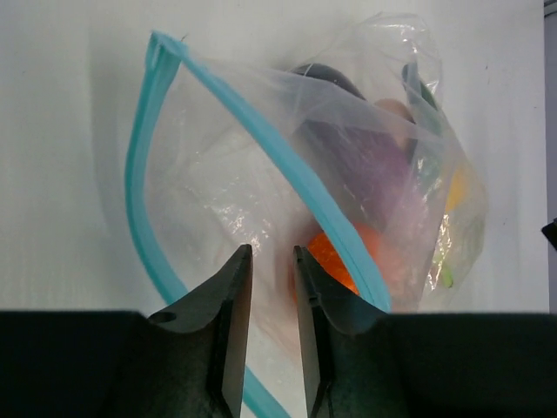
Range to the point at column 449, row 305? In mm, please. 362 millimetres
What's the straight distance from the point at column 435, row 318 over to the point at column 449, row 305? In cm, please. 37.7 centimetres
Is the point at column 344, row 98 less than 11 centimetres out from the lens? No
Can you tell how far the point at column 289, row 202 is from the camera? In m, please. 0.238 metres
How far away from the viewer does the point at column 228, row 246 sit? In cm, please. 20.9 centimetres
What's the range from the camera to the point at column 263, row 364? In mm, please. 221 millimetres
